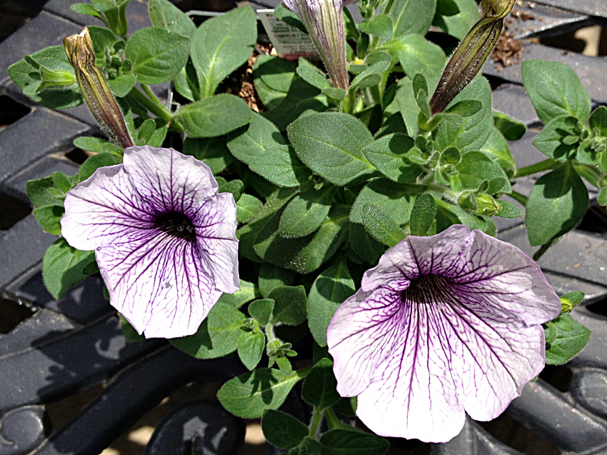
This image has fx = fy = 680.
Query: the depth at the purple petunia flower @ (440, 333)?
Result: about 21.0 centimeters
Query: Depth estimate for the hairy stem @ (537, 168), please.
Result: about 25.3 centimeters
Query: Length of the straight line joining the green leaf @ (302, 246) and the surface at (101, 328)?
Result: about 10.1 centimeters
Query: Roughly how far is the green stem @ (154, 106) from the purple petunia flower @ (440, 333) in the actual scene?
Result: about 12.9 centimeters
Query: Tell me which of the white plastic plant tag and the surface at (115, 65) is more distant from the lens.
Result: the white plastic plant tag
Query: Tell me the distance from the viewpoint to the green leaf @ (302, 246).
Result: about 23.6 centimeters
Query: Which of these two is further from the camera: the surface at (25, 264), the surface at (258, 246)?
Result: the surface at (25, 264)
Query: How much distance separates the camera from the green stem @ (154, 106)?
Result: about 24.8 centimeters
